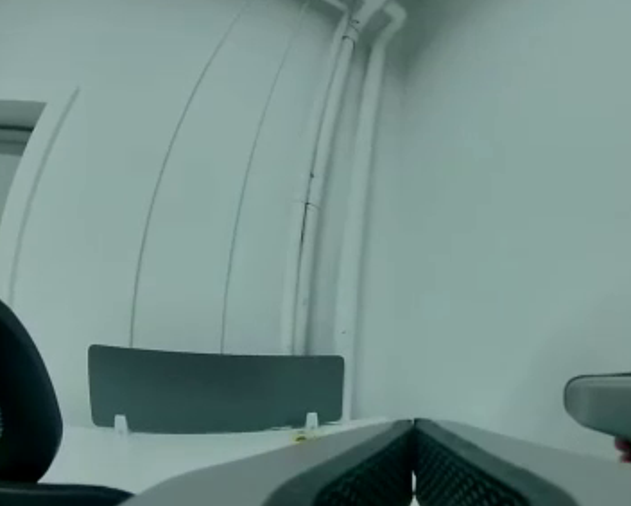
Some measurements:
Next, the distance between the point at (603, 164) and the point at (592, 384).
[A] 220 cm [B] 125 cm [C] 388 cm [D] 71 cm
[D]
Next, the distance between the point at (183, 171) and the point at (513, 221).
[A] 77 cm [B] 161 cm [C] 112 cm [D] 233 cm
[C]
Next, the distance between the point at (431, 262) and the point at (226, 185).
[A] 218 cm [B] 50 cm [C] 133 cm [D] 81 cm
[D]
Less than 30 cm between the lens and the point at (603, 164)?
[A] No [B] Yes
[A]
